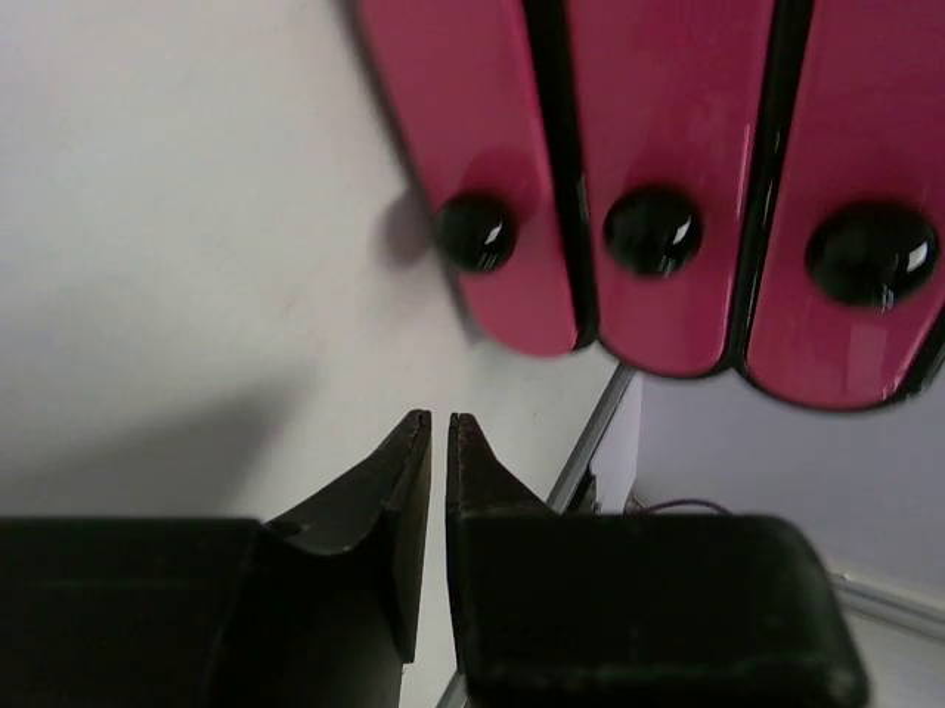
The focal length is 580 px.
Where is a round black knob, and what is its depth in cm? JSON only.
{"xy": [651, 227], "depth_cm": 17.9}
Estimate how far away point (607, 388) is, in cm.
61.0
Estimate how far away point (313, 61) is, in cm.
16.8
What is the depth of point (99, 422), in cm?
13.5
